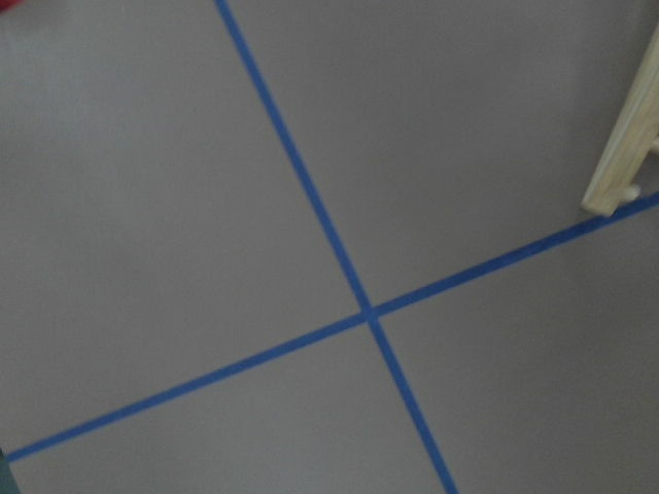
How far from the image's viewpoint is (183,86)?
42.6cm

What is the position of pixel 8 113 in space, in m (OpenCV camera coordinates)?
(-0.309, -0.131, 0.458)

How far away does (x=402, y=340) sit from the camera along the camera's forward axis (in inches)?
16.06

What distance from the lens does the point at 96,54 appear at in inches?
17.26

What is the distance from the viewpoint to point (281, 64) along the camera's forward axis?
0.409m

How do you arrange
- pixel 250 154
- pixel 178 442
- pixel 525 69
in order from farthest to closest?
pixel 178 442, pixel 250 154, pixel 525 69

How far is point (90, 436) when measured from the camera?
1.533 feet

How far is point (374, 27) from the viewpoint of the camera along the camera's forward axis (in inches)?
15.51

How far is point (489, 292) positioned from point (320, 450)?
20.3 cm

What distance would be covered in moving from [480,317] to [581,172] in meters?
0.139

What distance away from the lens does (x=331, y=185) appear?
1.342ft

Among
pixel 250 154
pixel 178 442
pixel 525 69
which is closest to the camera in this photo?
pixel 525 69

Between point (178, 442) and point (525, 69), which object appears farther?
point (178, 442)

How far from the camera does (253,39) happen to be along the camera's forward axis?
1.352ft

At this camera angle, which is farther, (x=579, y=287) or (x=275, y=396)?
(x=275, y=396)

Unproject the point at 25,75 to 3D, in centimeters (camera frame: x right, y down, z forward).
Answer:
(-29.0, -16.5, 45.3)

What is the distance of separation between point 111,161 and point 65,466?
307mm

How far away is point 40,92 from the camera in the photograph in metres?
0.451

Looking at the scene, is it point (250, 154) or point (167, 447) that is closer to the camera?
point (250, 154)

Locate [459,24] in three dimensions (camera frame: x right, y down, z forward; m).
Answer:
(0.104, -0.180, 0.382)

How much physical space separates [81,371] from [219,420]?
0.480 ft

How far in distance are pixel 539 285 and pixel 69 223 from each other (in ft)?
1.397

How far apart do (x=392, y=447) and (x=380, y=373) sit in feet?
0.217
